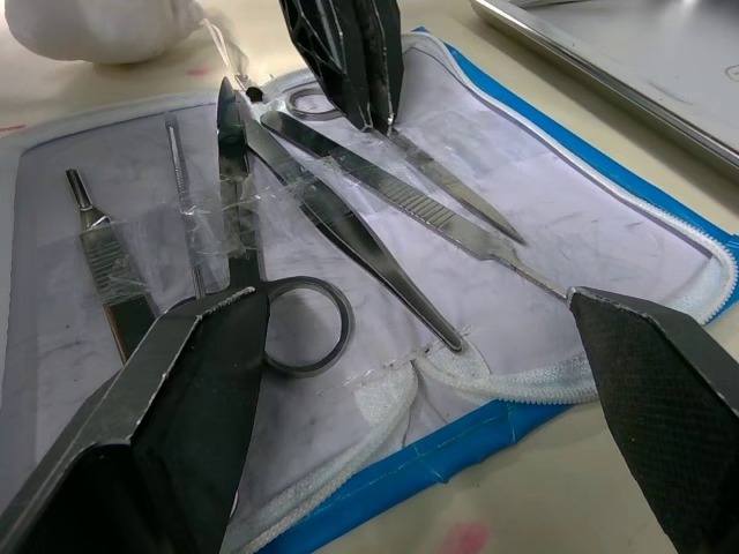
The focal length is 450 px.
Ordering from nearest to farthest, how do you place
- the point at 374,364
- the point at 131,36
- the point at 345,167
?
the point at 374,364, the point at 345,167, the point at 131,36

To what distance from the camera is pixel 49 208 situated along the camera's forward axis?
13.8 centimetres

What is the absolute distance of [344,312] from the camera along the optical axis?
10.9 centimetres

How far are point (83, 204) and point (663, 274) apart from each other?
0.542ft

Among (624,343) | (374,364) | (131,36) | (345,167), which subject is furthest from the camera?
(131,36)

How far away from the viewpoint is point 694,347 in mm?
64

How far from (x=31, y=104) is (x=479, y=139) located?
188 millimetres

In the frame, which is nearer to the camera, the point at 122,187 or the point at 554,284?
the point at 554,284

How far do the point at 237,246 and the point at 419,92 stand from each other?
9.3cm

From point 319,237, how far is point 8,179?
0.111m

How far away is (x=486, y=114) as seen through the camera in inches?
6.25

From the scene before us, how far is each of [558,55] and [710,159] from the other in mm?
76

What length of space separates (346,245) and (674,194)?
0.325 ft

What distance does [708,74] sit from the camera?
0.621 feet

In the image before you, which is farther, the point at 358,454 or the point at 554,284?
the point at 554,284

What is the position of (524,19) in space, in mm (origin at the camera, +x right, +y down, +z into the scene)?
(72, -120, 211)

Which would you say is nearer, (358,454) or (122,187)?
(358,454)

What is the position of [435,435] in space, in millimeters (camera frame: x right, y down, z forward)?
(13, 32, 90)

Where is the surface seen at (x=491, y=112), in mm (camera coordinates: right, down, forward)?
(42, -57, 159)

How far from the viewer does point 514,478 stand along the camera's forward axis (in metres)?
0.086

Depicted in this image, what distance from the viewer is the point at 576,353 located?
0.099m

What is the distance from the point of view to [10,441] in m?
0.092

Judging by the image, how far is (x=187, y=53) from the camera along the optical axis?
8.28 inches
